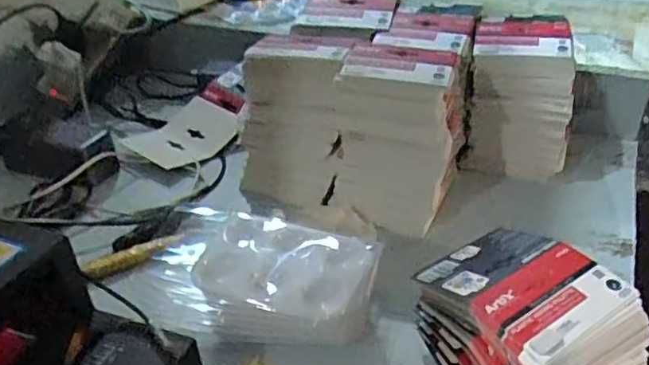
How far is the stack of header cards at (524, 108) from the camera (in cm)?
69.9
